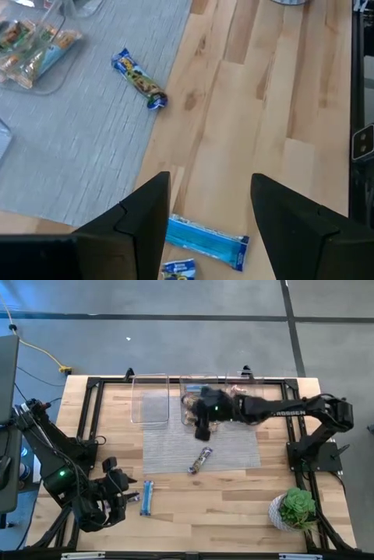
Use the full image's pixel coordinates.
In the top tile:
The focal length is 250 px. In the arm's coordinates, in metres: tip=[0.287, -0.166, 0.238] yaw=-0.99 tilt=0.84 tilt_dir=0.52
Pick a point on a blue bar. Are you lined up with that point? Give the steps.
Blue bar: pixel (206, 241)
Going straight down, the gripper lands at: (189, 244)
Gap right in the image ~ 0.019 m
Gap up in the image ~ 0.003 m
Image right, in the arm's axes = (cos(yaw), sin(yaw)) = (cos(-0.99), sin(-0.99)) = (0.549, -0.836)
Image up, in the arm's axes = (-sin(yaw), cos(yaw)) = (0.836, 0.549)
Move = gap right * image right + gap up * image up = 0.019 * (0.549, -0.836) + 0.003 * (0.836, 0.549) = (0.013, -0.014) m
Target = tip + move = (0.287, -0.166) + (0.013, -0.014) = (0.300, -0.180) m
Distance to move = sqrt(0.013**2 + (-0.014)**2) = 0.019 m
Lined up (within 0.02 m)? 0.019 < 0.02, so yes
